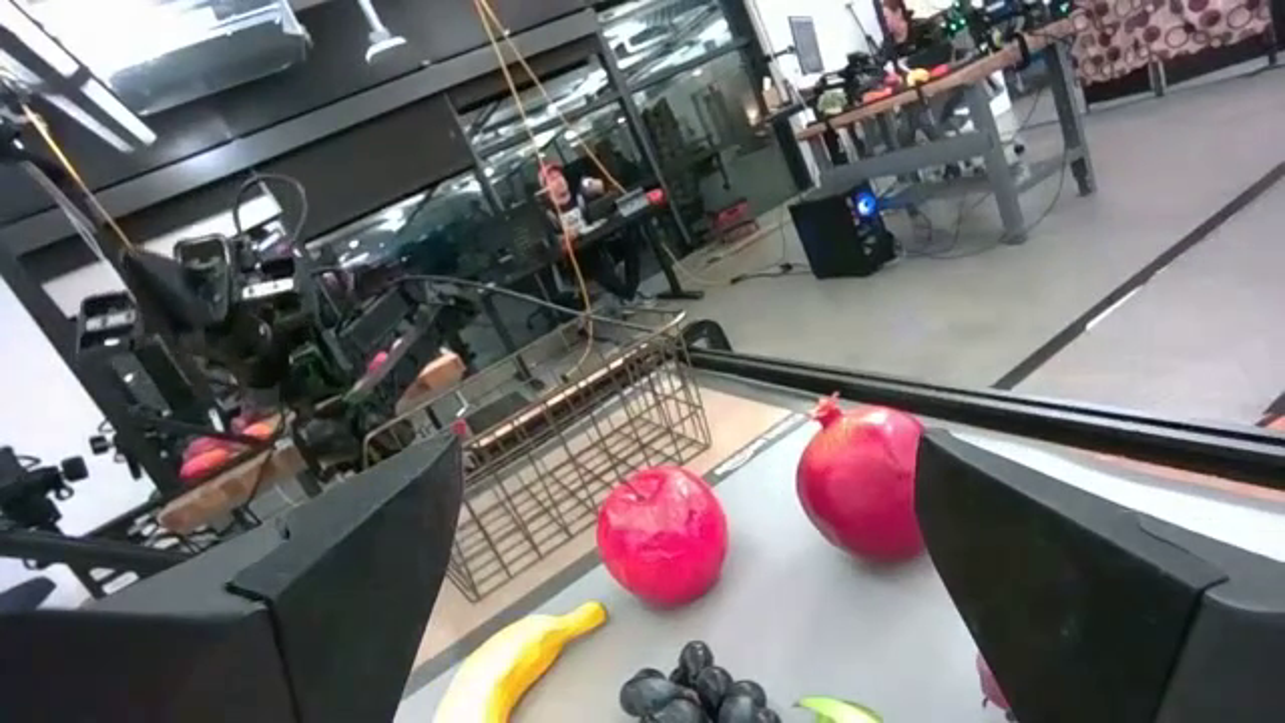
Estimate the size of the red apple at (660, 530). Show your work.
True size ≈ 8.3 cm
Edge pixels: (632, 474), (694, 598)
Apparent size = √((694 − 632)² + (598 − 474)²) = 139 px
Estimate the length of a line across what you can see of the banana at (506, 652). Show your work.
True size ≈ 3.6 cm
Edge pixels: (491, 637), (535, 681)
Apparent size = √((535 − 491)² + (681 − 637)²) = 62 px
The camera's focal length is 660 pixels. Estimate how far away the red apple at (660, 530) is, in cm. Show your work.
Distance = focal length × true size ÷ apparent size = 660 × 8.3 ÷ 139 = 39.4 cm
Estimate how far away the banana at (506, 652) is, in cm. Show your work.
Distance = focal length × true size ÷ apparent size = 660 × 3.6 ÷ 62 = 38.3 cm
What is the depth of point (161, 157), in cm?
381.4
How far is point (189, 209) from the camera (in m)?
3.914
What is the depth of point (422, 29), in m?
4.263
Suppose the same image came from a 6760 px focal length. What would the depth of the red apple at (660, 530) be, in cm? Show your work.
Distance = focal length × true size ÷ apparent size = 6760 × 8.3 ÷ 139 = 403.7 cm
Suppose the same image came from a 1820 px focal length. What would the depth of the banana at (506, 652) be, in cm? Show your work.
Distance = focal length × true size ÷ apparent size = 1820 × 3.6 ÷ 62 = 105.7 cm
